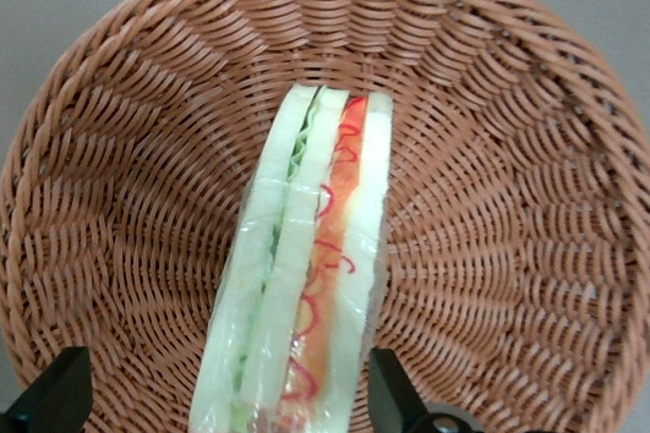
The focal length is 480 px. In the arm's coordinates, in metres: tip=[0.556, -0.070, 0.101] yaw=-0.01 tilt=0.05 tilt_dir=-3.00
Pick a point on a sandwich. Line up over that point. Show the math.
Sandwich: pixel (302, 294)
Where the gripper would land: (233, 355)
Error right in the image ≈ 0.023 m
Error up in the image ≈ 0.023 m
Image right, in the arm's axes = (cos(yaw), sin(yaw)) = (cos(-0.01), sin(-0.01)) = (1.000, -0.010)
Image up, in the arm's axes = (-sin(yaw), cos(yaw)) = (0.010, 1.000)
Move = error right × image right + error up × image up = 0.023 × (1.000, -0.010) + 0.023 × (0.010, 1.000) = (0.023, 0.023) m
New position = tip + move = (0.556, -0.070) + (0.023, 0.023) = (0.579, -0.047) m
Distance to move = √(0.023² + 0.023²) = 0.033 m
Lined up before the move (within 0.02 m)? 0.033 ≥ 0.02, so no
